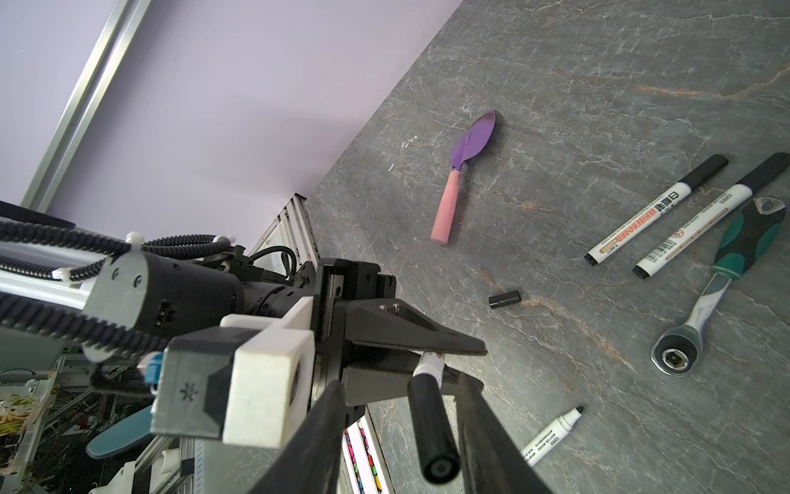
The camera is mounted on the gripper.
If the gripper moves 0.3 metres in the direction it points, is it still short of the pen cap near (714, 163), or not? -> no
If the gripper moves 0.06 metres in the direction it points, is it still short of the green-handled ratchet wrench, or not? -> yes
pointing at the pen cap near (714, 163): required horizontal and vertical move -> right 0.286 metres, up 0.034 metres
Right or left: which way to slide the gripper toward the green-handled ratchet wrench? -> right
